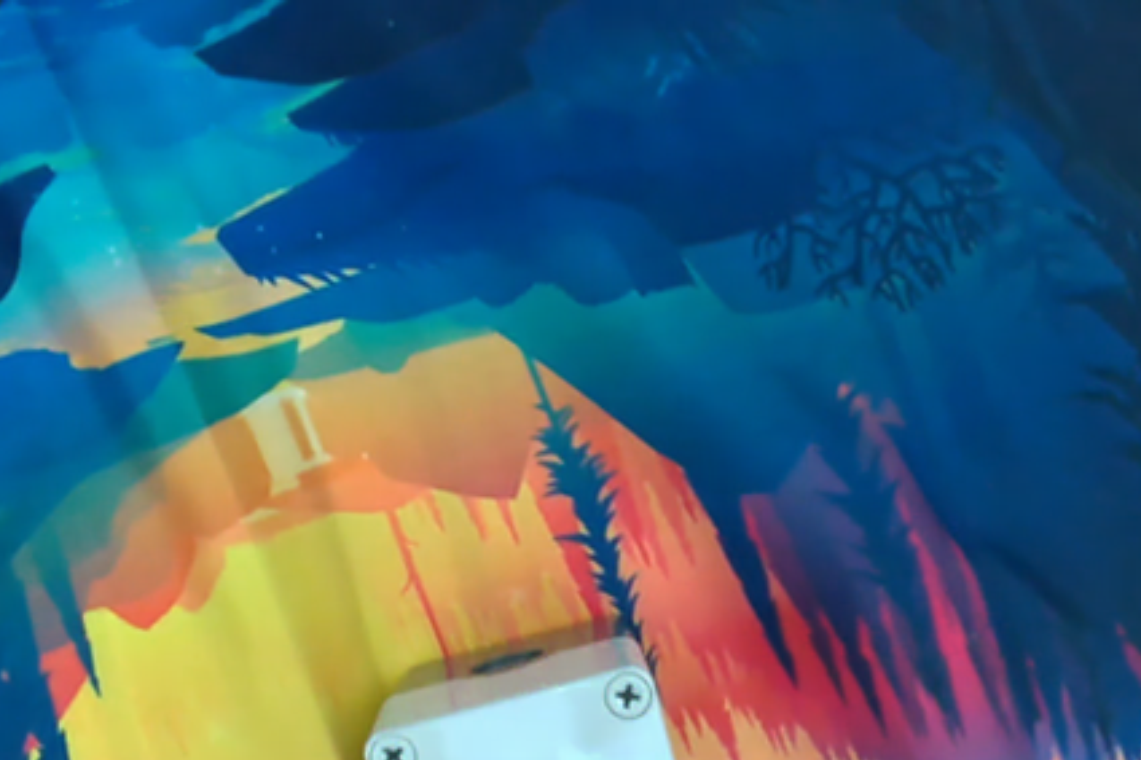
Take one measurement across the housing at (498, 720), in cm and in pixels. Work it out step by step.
Real size ≈ 7.5 cm
Edges: (377, 719), (664, 722)
Size in pixels = sqrt((664 - 377)^2 + (722 - 719)^2) = 287 px
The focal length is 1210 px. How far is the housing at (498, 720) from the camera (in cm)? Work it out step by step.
Distance = focal length * real size / size in pixels = 1210 * 7.5 / 287 = 31.6 cm
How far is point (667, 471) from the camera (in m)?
0.38
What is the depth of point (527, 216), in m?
0.37
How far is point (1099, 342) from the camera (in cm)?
37.5
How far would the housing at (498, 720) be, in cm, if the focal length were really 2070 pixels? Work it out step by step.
Distance = focal length * real size / size in pixels = 2070 * 7.5 / 287 = 54.1 cm
